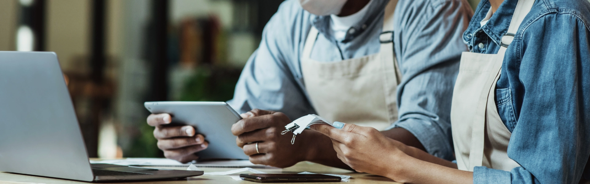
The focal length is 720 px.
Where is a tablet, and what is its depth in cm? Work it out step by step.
Pixel: (205, 125)
Opposite edges: (148, 101), (247, 155)
Size in the image = √((247 − 148)² + (155 − 101)²) = 113 px
True size ≈ 21.5 cm
Depth = focal length × true size / size in the image = 720 × 21.5 / 113 = 137.0 cm
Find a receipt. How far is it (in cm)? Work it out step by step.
Pixel: (306, 122)
Opposite edges: (285, 127), (333, 123)
Size in the image = √((333 − 285)² + (127 − 123)²) = 48 px
True size ≈ 7.6 cm
Depth = focal length × true size / size in the image = 720 × 7.6 / 48 = 114.0 cm
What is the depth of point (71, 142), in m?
1.004
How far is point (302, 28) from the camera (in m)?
1.813
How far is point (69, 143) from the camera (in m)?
1.005
